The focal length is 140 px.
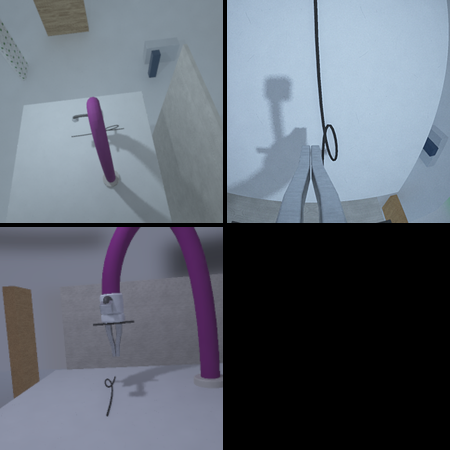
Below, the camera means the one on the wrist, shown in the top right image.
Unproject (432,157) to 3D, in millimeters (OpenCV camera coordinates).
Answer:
(1118, 516, 1361)

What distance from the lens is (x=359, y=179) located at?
13.14 inches

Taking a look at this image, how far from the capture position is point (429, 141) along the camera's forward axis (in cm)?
123.7

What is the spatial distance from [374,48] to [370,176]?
292 mm

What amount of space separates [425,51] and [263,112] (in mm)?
317

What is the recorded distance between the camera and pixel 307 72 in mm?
205

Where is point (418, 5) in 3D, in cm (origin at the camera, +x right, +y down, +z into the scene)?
(15.7, -18.5, 18.2)

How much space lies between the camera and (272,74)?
196mm

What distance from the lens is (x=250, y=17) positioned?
151 millimetres

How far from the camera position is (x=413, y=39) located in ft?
0.682

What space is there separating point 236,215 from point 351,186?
511 millimetres

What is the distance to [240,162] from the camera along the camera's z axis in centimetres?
26.0

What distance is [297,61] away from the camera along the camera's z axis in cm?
19.6

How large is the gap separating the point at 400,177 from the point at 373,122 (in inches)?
9.16

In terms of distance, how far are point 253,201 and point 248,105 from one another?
53.7 centimetres

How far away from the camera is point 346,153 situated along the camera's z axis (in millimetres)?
286

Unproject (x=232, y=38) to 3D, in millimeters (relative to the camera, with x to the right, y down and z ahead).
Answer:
(-160, -118, 157)
